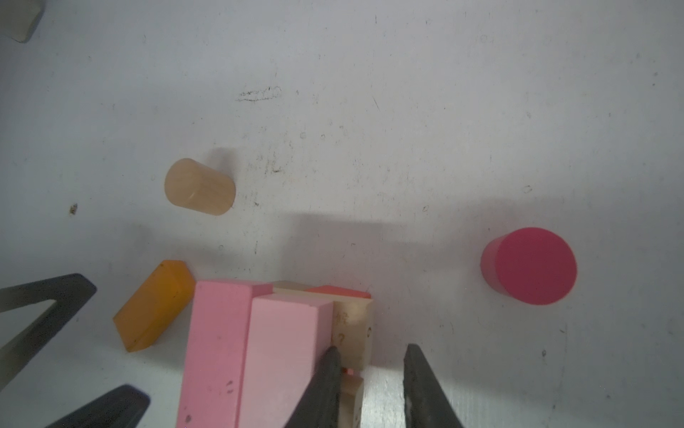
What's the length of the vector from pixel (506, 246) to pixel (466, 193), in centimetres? 4.3
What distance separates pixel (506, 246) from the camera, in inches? 3.9
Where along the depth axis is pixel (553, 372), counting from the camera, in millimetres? 114
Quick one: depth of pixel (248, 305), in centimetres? 9.4
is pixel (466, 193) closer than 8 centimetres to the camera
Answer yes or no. no
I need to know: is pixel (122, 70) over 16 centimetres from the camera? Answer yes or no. yes
